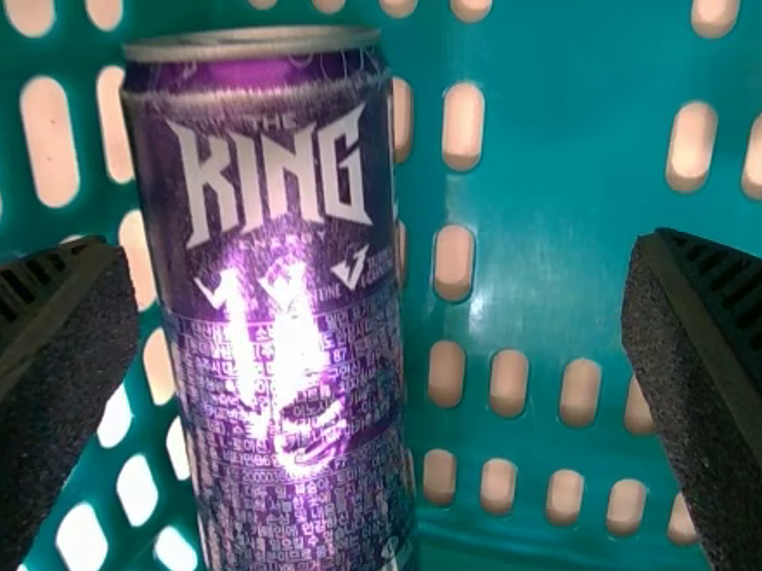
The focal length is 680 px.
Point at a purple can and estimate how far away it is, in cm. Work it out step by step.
Pixel: (290, 327)
Edge pixels: (165, 333), (398, 319)
Span in the image = √((398 - 165)² + (333 - 319)²) = 233 px
Actual span ≈ 4.9 cm
Depth = focal length · actual span / span in the image = 680 · 4.9 / 233 = 14.3 cm
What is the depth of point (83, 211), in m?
0.14
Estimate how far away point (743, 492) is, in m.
0.07
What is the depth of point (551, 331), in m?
0.18
